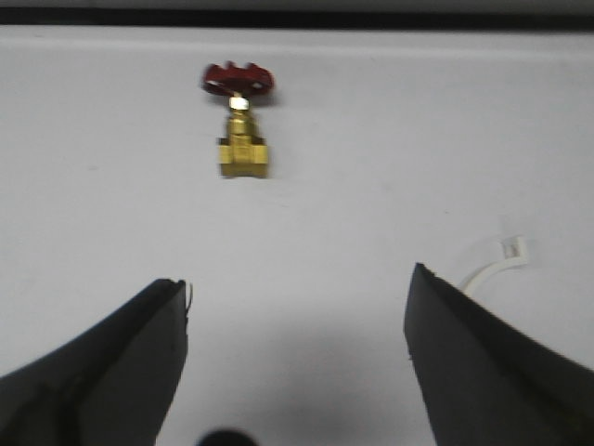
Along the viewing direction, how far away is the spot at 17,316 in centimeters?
roughly 29.3 cm

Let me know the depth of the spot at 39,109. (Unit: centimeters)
roughly 33.6 cm

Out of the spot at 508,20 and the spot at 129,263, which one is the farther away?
the spot at 508,20

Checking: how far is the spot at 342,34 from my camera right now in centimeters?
roughly 37.7 cm

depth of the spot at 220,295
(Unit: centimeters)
roughly 30.8 cm

